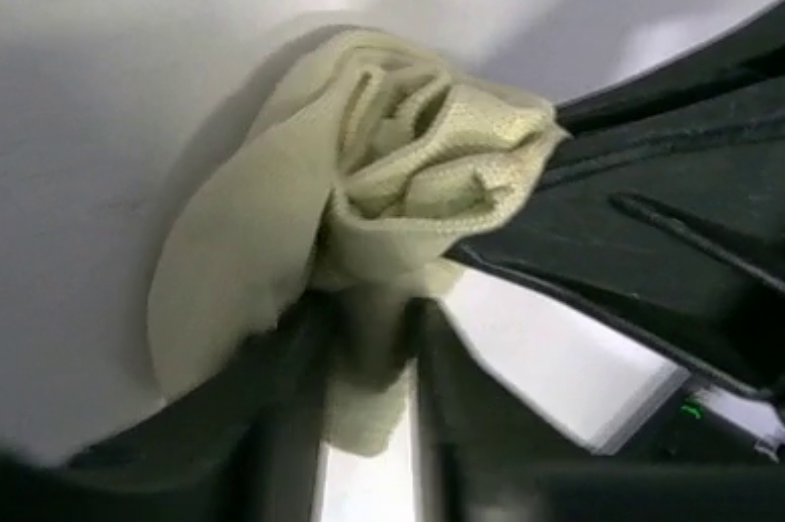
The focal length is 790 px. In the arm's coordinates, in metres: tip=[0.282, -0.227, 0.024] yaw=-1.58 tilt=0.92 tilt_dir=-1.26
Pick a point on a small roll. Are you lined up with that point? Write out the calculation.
Small roll: pixel (367, 175)
Going straight down, the gripper lands at: (370, 311)
Error right in the image ~ -0.002 m
Error up in the image ~ 0.033 m
Image right, in the arm's axes = (cos(yaw), sin(yaw)) = (cos(-1.58), sin(-1.58)) = (-0.009, -1.000)
Image up, in the arm's axes = (-sin(yaw), cos(yaw)) = (1.000, -0.009)
Move = error right * image right + error up * image up = -0.002 * (-0.009, -1.000) + 0.033 * (1.000, -0.009) = (0.033, 0.002) m
Target = tip + move = (0.282, -0.227) + (0.033, 0.002) = (0.315, -0.225) m
Length of the move = sqrt(0.033**2 + 0.002**2) = 0.033 m
Lined up (within 0.02 m)? 0.033 >= 0.02, so no
